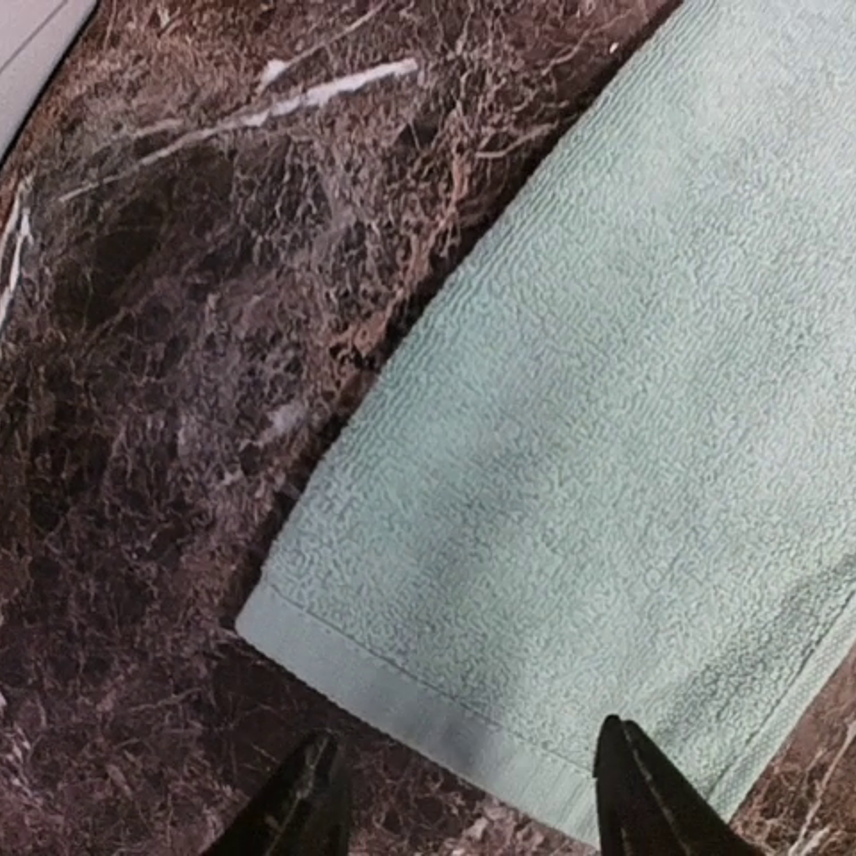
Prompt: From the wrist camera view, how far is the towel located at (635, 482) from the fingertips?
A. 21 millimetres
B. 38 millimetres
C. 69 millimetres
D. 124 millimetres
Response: C.

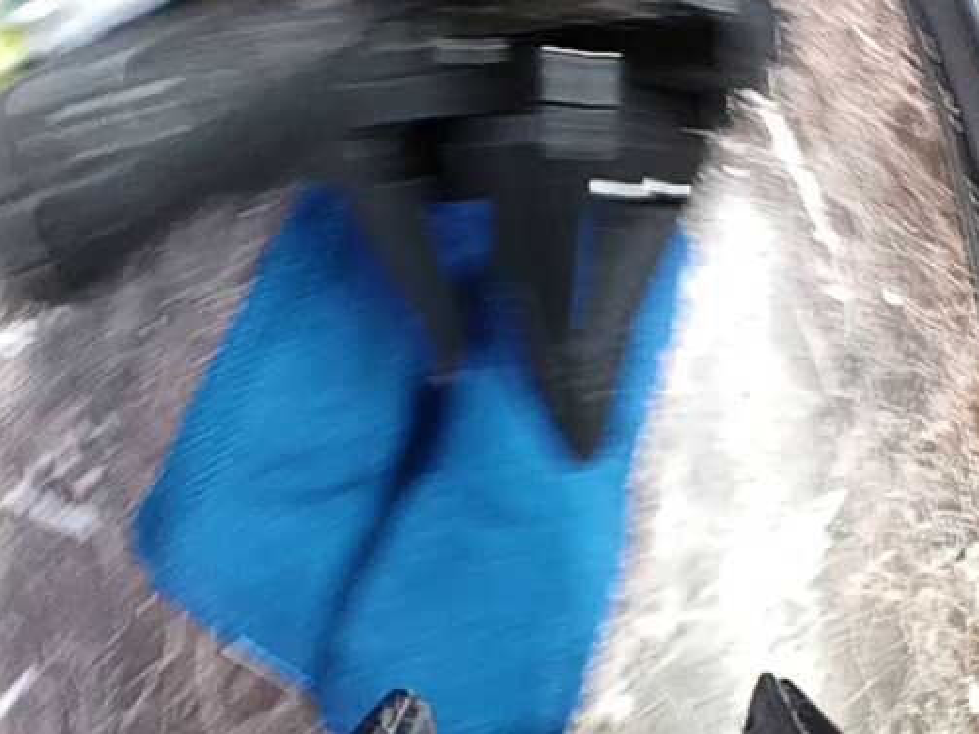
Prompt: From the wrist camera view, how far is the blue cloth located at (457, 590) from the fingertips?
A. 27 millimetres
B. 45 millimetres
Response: B.

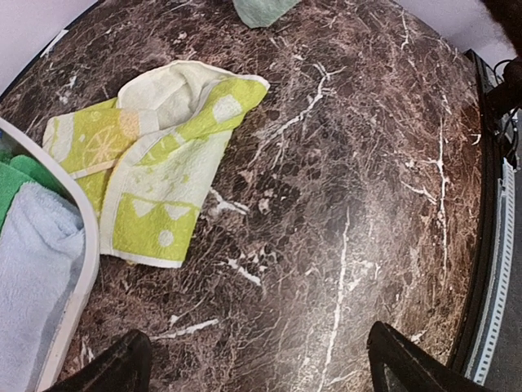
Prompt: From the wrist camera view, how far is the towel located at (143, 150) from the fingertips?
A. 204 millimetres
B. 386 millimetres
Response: A.

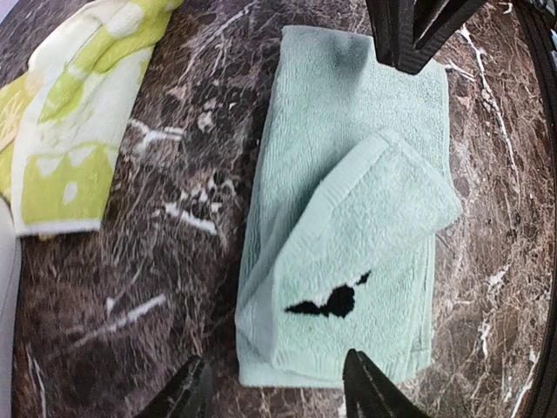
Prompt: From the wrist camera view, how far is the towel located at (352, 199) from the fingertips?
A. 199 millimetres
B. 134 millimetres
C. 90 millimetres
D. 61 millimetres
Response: C.

